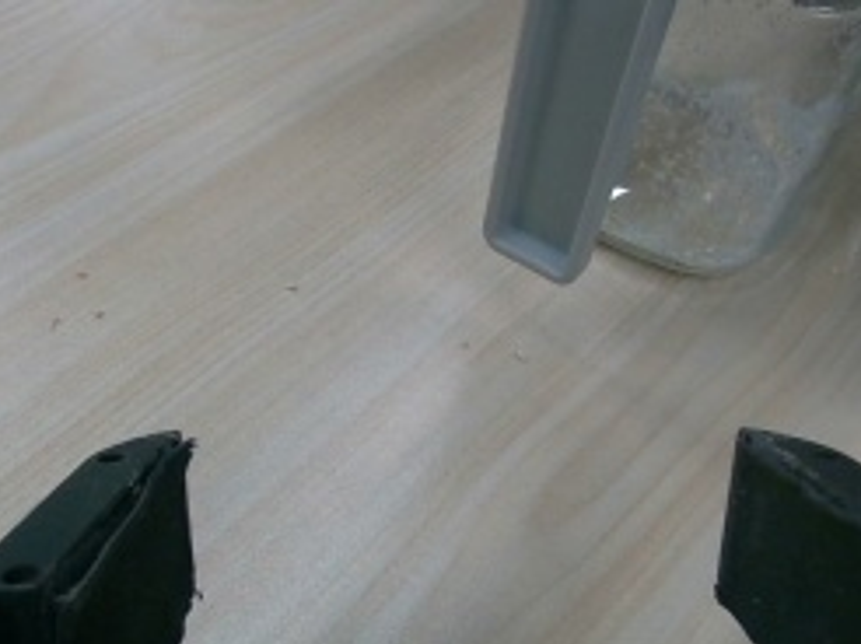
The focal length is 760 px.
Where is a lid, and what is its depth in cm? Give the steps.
Location: (568, 141)
Edge pixels: (506, 109), (627, 145)
Size in pixels = sqrt((627 - 506)^2 + (145 - 109)^2) = 126 px
Actual size: about 2.2 cm
Distance = focal length * actual size / size in pixels = 760 * 2.2 / 126 = 13.3 cm
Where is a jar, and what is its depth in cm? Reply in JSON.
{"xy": [740, 159], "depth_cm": 17.8}
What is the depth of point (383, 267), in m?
0.185
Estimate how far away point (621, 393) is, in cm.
16.6
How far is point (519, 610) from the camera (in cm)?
13.9
